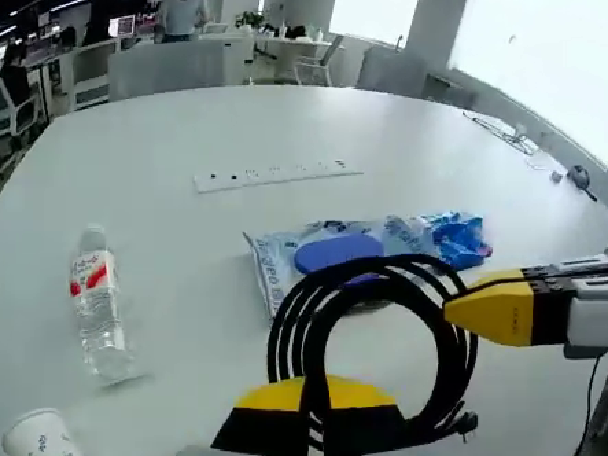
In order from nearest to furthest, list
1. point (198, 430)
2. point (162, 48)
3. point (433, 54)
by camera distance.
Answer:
point (198, 430) → point (162, 48) → point (433, 54)

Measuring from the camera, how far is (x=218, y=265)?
309mm

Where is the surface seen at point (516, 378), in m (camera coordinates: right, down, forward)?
(0.248, 0.170, 0.234)

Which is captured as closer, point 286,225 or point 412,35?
point 286,225

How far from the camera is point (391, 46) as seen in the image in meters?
2.846

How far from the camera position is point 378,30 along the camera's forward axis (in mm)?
2969

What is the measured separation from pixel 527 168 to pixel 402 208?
82.2cm

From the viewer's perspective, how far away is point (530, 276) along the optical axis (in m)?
0.113

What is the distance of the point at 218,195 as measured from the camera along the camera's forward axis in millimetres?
404

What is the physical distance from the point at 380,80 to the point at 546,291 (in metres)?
2.180

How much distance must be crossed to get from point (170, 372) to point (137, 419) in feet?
0.180

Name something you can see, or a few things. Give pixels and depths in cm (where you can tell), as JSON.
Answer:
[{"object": "white power strip", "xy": [277, 173], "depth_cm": 46.7}, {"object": "blue disc", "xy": [328, 256], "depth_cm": 32.7}, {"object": "small blue wrapper", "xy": [459, 238], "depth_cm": 38.8}, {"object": "coiled black cable", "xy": [369, 342]}, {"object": "red label", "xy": [98, 276], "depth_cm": 20.8}, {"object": "round white bench", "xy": [144, 169], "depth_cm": 43.6}]

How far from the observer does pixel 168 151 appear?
1.602 ft

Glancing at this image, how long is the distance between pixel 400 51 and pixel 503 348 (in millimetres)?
3378

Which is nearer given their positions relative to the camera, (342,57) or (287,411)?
(287,411)

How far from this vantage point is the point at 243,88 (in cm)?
86.2

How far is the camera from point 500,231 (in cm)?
45.7

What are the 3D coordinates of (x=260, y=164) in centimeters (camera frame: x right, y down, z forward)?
(-7.6, -11.0, 48.6)
